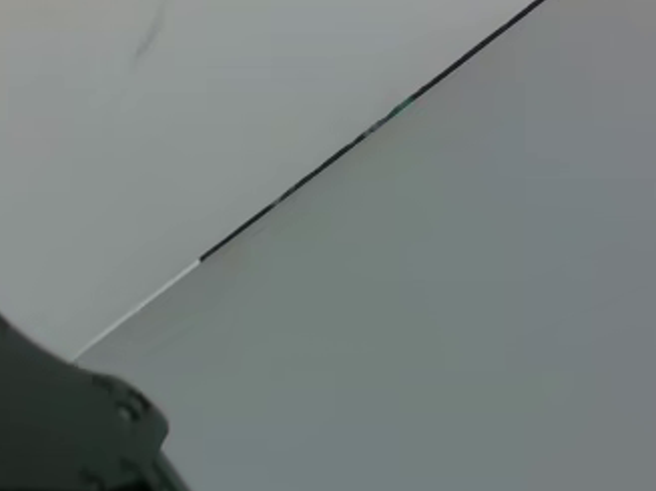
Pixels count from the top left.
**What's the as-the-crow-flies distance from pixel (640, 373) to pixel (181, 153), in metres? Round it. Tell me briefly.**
distance from pixel (640, 373) to pixel (181, 153) is roughly 0.34 m

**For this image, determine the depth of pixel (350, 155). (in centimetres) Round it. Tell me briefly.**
From where the picture was taken, pixel (350, 155) is about 91 cm away.

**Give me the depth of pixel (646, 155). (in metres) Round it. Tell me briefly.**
Relative to the camera, pixel (646, 155) sits at a depth of 0.81 m.

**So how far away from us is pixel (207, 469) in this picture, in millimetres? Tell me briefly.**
Pixel (207, 469) is at a depth of 738 mm.

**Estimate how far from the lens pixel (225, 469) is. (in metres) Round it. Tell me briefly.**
Pixel (225, 469) is at a depth of 0.73 m.

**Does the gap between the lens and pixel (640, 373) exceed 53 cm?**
Yes

